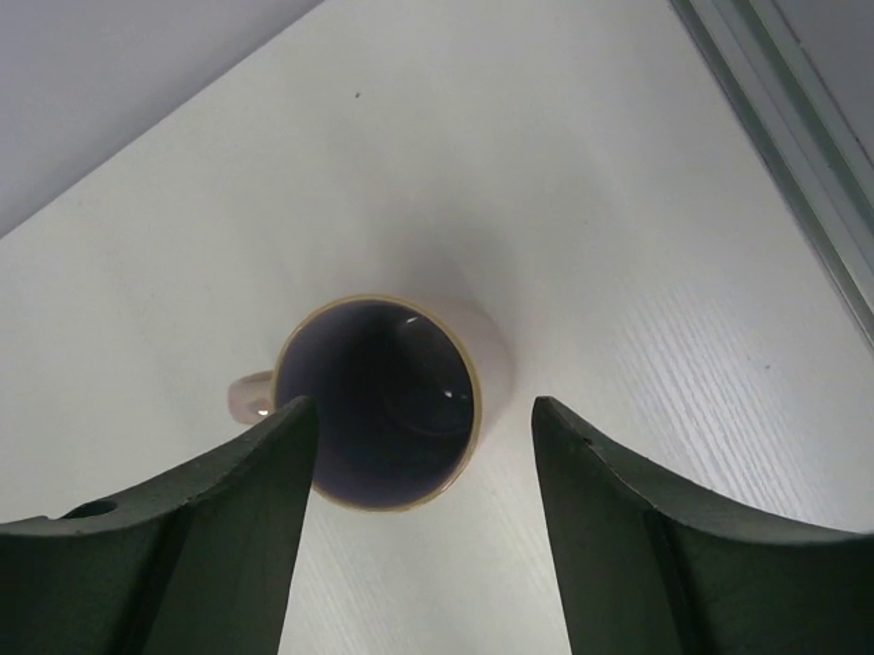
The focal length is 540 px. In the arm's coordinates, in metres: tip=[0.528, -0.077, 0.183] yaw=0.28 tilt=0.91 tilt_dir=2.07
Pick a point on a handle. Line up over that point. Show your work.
Handle: at (250, 403)
Going straight down, the gripper lands at: (500, 369)
Error right in the image ≈ -0.103 m
Error up in the image ≈ -0.013 m
Image right, in the arm's axes = (cos(yaw), sin(yaw)) = (cos(0.28), sin(0.28)) = (0.961, 0.276)
Image up, in the arm's axes = (-sin(yaw), cos(yaw)) = (-0.276, 0.961)
Move = error right × image right + error up × image up = -0.103 × (0.961, 0.276) + (-0.013) × (-0.276, 0.961) = (-0.095, -0.041) m
Target = tip + move = (0.528, -0.077) + (-0.095, -0.041) = (0.433, -0.118) m
Distance to move = √((-0.095)² + (-0.041)²) = 0.103 m
Lined up before moving (within 0.02 m)? 0.103 ≥ 0.02, so no
